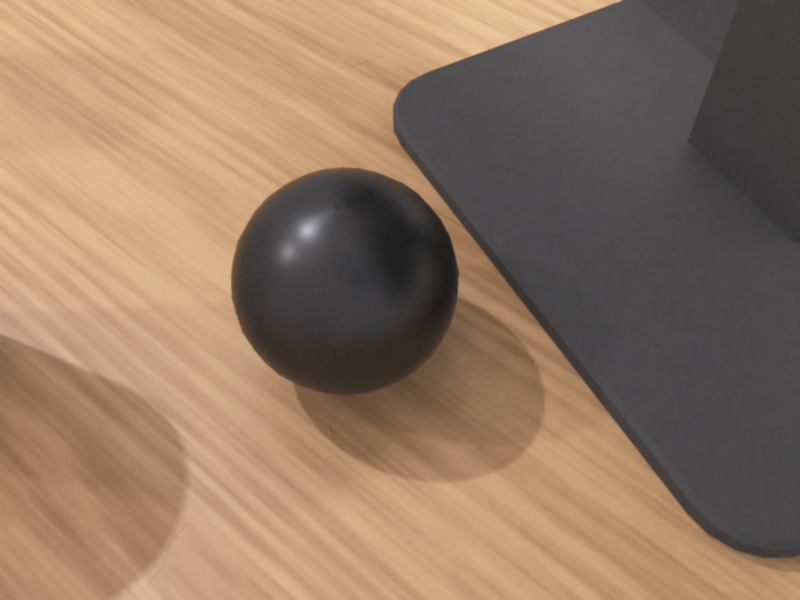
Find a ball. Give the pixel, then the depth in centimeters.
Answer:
(344,281), 22.5 centimeters

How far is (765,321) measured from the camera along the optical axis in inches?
10.97

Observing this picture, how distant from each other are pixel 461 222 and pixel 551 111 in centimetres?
6.2

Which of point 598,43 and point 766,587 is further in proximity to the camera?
point 598,43

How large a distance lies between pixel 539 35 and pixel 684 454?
0.19 m

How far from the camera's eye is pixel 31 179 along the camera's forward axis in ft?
1.07

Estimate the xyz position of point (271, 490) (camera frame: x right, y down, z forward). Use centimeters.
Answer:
(-3.8, 5.6, 25.6)

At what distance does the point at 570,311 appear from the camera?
11.05 inches

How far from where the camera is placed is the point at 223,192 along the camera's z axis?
32.4cm

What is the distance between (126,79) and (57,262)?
0.10 m

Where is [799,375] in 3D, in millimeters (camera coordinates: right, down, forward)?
(122, 23, 267)

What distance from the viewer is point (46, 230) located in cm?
31.3

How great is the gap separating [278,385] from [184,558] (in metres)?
0.06

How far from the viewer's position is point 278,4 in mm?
390

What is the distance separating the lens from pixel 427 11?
387 millimetres

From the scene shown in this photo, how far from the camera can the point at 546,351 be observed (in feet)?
0.93

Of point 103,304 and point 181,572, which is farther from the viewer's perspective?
point 103,304

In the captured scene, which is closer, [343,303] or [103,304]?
[343,303]
